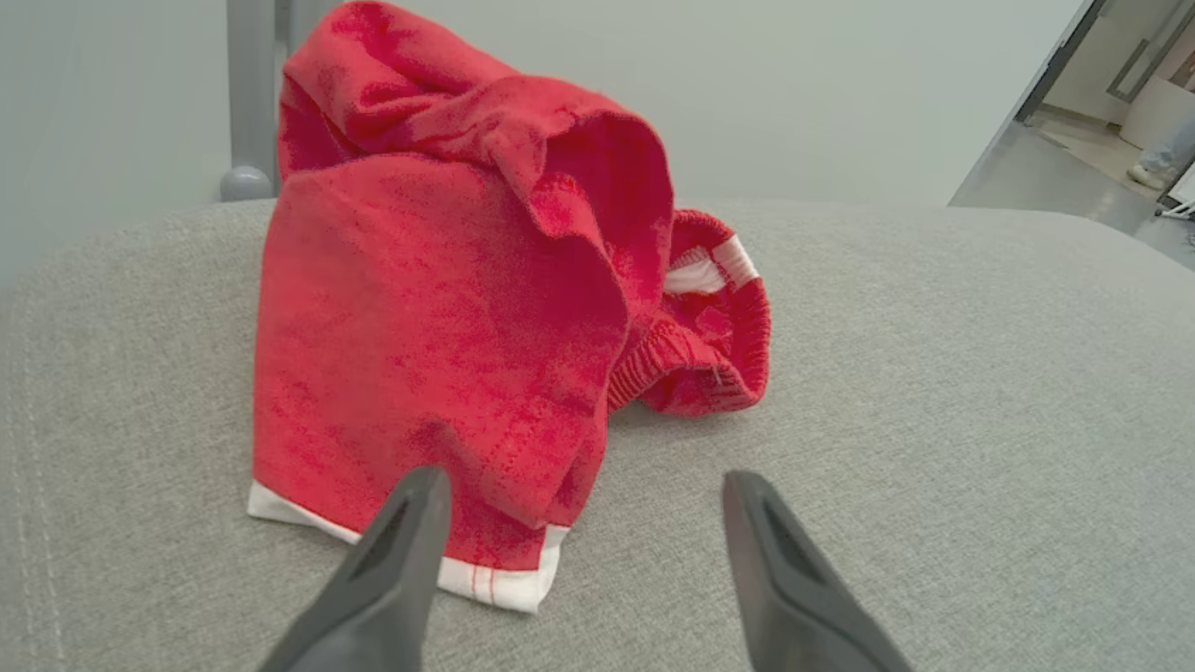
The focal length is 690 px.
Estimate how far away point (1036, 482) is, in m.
0.285
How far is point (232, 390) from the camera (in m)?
0.225
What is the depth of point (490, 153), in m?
0.149
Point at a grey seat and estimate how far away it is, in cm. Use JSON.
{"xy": [1133, 520], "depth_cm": 28.6}
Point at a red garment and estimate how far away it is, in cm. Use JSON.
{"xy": [499, 297], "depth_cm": 17.0}
